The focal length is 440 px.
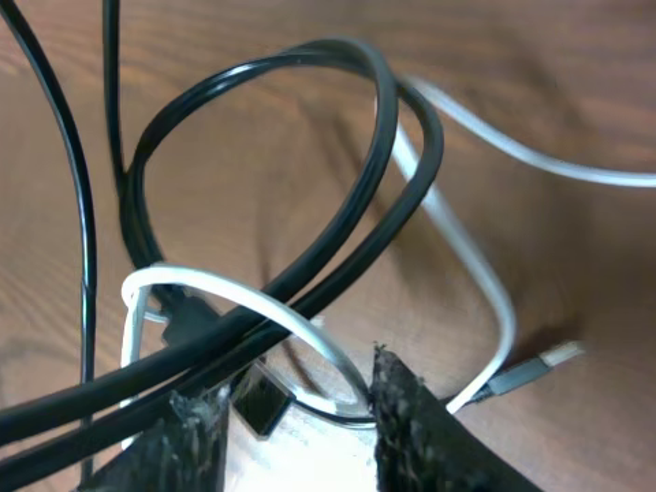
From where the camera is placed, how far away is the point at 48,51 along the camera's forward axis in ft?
1.197

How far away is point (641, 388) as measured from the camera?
0.545ft

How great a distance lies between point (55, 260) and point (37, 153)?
102mm

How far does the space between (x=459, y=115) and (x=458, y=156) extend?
0.018 metres

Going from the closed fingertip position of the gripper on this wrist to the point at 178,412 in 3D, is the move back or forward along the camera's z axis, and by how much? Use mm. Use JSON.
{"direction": "back", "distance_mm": 24}

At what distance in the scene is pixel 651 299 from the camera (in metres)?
0.171

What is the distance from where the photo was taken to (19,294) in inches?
11.95

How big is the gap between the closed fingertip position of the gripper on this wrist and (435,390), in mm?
112

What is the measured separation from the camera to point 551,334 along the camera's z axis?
18.0cm

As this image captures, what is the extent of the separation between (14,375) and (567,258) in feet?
1.110

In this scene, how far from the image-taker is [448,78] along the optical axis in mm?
221

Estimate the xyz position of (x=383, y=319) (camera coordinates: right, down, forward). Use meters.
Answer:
(0.025, 0.033, 0.205)

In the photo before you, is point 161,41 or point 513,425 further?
point 161,41

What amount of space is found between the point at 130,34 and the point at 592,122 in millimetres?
313

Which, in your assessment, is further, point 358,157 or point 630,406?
point 358,157

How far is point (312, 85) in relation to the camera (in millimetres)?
250

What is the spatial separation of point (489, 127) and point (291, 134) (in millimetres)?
103

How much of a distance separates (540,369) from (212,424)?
0.142 meters

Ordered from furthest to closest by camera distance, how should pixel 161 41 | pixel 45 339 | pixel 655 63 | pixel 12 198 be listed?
pixel 12 198
pixel 161 41
pixel 45 339
pixel 655 63

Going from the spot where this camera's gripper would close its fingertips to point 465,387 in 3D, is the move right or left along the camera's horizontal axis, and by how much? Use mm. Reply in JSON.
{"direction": "right", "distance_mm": 64}

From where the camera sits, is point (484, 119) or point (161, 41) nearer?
point (484, 119)

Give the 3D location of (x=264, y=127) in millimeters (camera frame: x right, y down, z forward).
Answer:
(-37, -69, 256)

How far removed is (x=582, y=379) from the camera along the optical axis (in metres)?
0.173

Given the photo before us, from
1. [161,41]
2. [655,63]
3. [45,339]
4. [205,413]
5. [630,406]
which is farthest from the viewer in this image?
[161,41]

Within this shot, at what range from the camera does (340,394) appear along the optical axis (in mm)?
203

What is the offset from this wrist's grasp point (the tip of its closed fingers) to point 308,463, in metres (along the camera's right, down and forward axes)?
(0.000, 0.065, 0.106)

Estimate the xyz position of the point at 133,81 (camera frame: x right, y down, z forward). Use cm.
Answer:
(-14.3, -12.1, 31.1)
